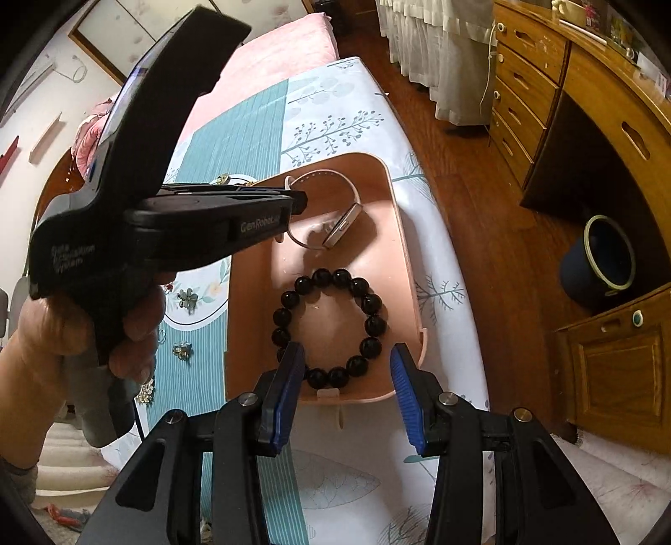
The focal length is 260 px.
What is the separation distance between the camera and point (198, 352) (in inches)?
8.92

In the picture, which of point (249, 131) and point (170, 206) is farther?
point (249, 131)

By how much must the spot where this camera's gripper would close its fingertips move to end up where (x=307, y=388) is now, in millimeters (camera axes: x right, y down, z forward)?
(-31, 37, 50)

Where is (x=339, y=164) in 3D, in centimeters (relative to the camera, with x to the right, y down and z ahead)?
(-0.6, -9.9, 19.0)

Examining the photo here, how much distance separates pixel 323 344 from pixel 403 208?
5.02 inches

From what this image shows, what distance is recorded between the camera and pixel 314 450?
0.554ft

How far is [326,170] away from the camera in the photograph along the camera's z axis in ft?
0.625

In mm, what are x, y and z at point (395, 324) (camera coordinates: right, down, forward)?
(34, 25, 179)

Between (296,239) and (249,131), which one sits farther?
(249,131)

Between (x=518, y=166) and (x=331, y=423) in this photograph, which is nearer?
(x=331, y=423)

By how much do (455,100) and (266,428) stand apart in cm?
119.8

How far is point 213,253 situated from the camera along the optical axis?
3.04 inches

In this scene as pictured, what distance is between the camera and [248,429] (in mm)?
64

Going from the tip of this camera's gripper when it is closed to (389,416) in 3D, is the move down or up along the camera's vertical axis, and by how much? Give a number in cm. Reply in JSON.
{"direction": "down", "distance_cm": 5.3}

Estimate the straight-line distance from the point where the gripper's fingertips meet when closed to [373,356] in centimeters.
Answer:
4.4

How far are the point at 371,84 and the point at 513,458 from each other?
15.96 inches

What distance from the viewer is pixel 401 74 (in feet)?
3.971

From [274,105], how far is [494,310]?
0.819m

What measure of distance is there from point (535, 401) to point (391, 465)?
782 millimetres

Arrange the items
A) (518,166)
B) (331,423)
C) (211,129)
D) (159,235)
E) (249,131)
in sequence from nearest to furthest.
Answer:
(159,235), (331,423), (249,131), (211,129), (518,166)

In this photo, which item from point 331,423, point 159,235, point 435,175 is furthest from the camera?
point 435,175

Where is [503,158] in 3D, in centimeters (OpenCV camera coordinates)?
(67.3, -56.0, 85.3)

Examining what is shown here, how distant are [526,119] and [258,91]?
33.91 inches

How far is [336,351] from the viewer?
0.182 meters

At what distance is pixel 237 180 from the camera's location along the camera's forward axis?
0.935 ft

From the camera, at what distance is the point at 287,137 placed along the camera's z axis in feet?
0.922

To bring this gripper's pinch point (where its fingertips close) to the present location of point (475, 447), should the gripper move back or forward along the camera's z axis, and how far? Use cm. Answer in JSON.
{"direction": "back", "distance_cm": 7.5}
